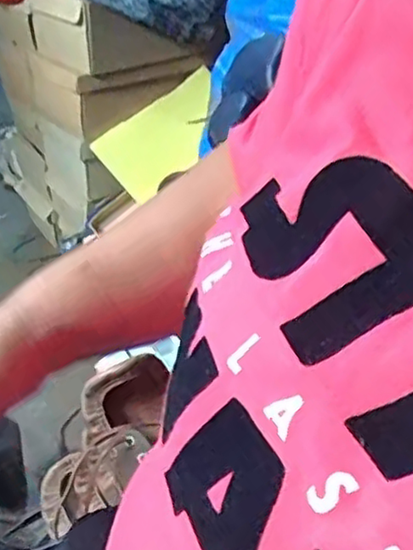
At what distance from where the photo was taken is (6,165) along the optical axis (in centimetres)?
156.4

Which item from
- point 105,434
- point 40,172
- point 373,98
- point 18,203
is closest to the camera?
point 373,98

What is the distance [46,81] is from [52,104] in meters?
0.05

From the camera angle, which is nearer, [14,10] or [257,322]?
[257,322]

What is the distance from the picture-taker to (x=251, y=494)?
177mm

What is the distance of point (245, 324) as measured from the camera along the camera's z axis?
0.20m

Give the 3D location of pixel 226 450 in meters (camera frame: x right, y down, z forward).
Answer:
(0.006, 0.051, 0.189)

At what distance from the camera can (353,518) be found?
0.15m

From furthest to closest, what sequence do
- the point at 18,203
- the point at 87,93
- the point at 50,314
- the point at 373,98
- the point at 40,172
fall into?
the point at 18,203, the point at 40,172, the point at 87,93, the point at 50,314, the point at 373,98

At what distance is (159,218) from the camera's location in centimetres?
38.4

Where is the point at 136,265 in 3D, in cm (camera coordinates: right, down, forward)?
(-3.9, -0.5, 36.7)

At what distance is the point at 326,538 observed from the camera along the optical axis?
0.493 ft

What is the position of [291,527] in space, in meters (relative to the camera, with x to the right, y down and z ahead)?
(0.021, 0.063, 0.162)

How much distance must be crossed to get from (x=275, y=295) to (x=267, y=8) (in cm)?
62.8

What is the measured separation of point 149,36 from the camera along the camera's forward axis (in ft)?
3.35

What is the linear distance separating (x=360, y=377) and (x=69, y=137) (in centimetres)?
119.1

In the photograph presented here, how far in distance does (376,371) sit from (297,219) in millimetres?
67

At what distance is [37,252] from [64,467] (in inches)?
27.63

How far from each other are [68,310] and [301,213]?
0.18 metres

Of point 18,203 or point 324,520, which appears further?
point 18,203

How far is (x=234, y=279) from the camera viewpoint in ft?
0.71

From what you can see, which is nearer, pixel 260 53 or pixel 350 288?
pixel 350 288

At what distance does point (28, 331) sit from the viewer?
0.34 meters
